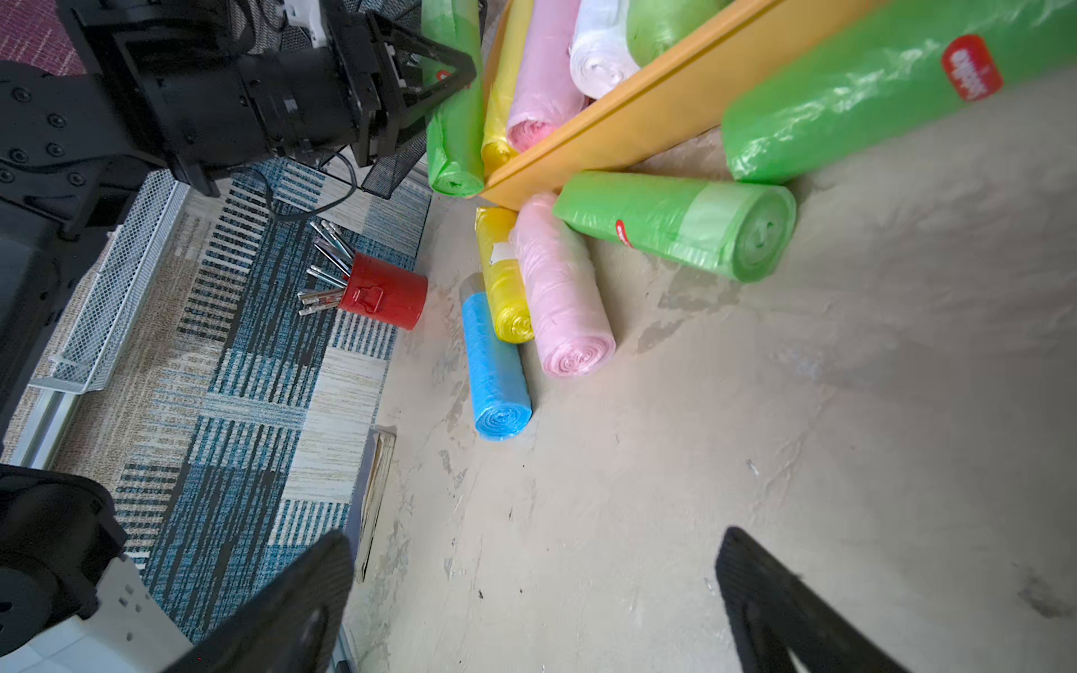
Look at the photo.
Hey, how wide's the blue roll at (499, 396)?
1: 1.8 inches 2: 3.4 inches

1

Hey, how wide's the green roll at (719, 227)?
1: 3.0 inches 2: 0.9 inches 3: 0.5 inches 4: 1.6 inches

4

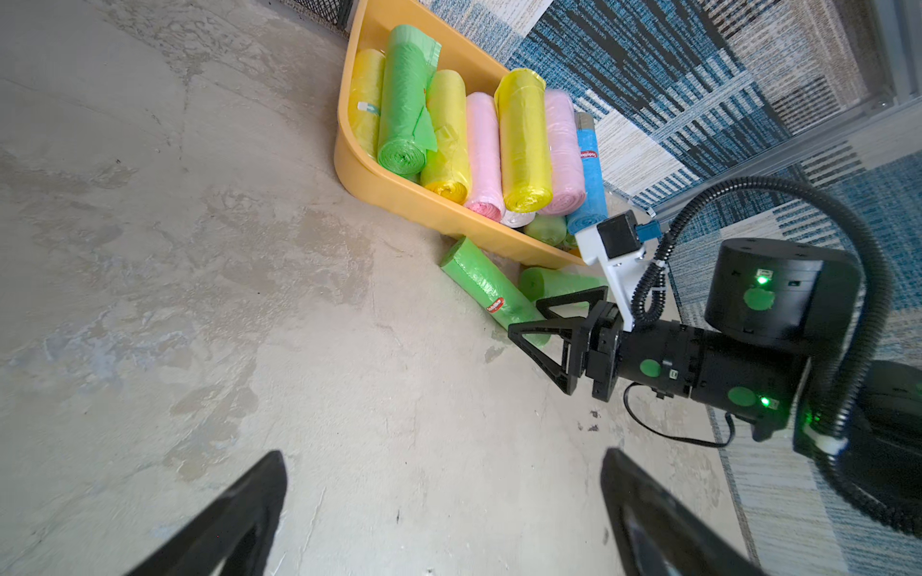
Hey, how wide's the yellow roll at (520, 92)?
1: 0.4 inches 2: 0.7 inches 3: 1.8 inches 4: 1.1 inches

3

